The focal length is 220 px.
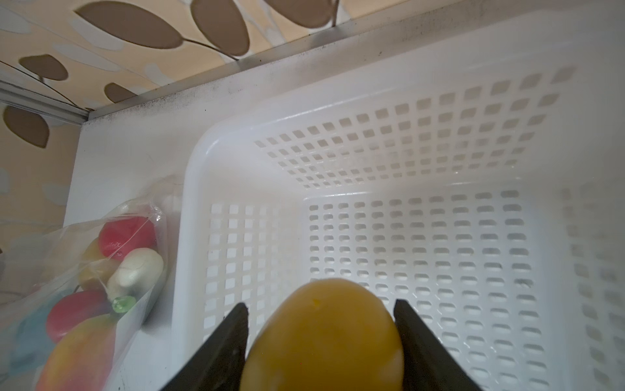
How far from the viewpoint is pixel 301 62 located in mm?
264

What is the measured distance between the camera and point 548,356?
0.460 ft

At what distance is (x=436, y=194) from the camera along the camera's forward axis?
0.585 ft

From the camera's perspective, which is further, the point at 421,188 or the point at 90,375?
the point at 90,375

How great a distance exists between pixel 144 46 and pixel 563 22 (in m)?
0.448

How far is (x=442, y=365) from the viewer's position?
6.2 centimetres

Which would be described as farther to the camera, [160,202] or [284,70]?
[160,202]

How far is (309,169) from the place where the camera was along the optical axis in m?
0.179

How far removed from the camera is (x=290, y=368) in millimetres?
65

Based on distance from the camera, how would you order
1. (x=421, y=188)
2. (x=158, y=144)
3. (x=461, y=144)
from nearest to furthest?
1. (x=461, y=144)
2. (x=421, y=188)
3. (x=158, y=144)

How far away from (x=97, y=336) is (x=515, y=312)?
0.375 metres

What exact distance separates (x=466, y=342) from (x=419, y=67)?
0.584 ft

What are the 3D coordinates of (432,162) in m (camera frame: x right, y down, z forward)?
(0.080, -0.018, 0.156)

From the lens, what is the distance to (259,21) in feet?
0.895

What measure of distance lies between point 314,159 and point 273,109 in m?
0.047

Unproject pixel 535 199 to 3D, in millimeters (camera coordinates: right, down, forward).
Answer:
(148, 6, 151)

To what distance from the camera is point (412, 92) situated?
4.10 inches
